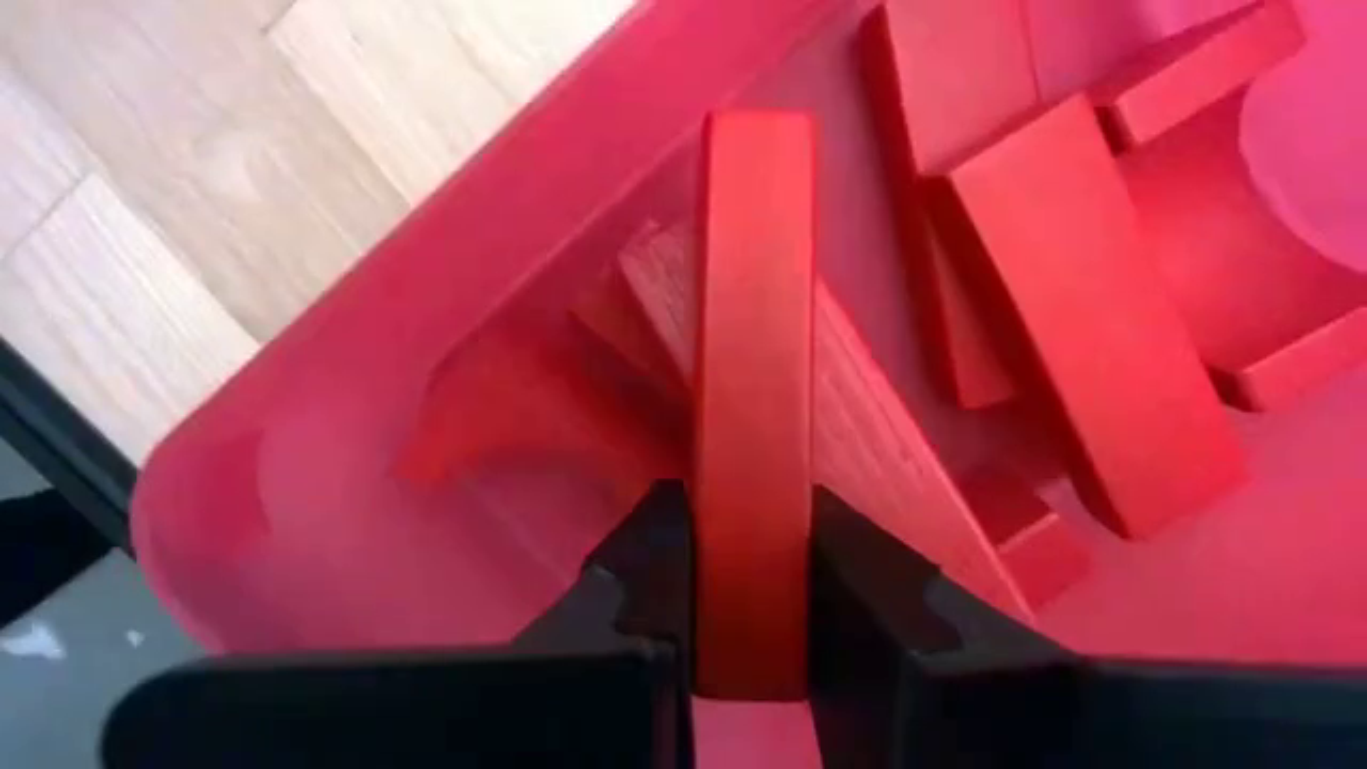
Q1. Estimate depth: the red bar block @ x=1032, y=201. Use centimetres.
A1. 10.9

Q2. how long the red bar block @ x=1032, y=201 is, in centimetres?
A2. 7.0

